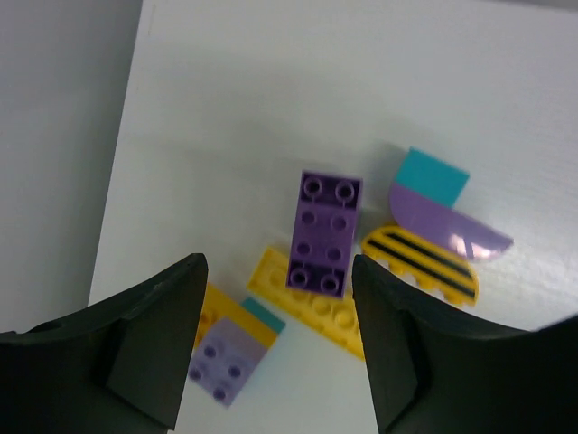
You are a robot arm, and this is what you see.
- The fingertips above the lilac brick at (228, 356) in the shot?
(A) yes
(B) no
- A
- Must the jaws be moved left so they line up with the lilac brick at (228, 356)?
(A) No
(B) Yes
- B
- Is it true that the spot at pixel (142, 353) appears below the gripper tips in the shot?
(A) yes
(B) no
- A
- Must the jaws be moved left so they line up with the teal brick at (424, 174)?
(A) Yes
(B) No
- B
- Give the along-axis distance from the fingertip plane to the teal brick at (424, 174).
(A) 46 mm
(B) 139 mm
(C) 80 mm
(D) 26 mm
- A
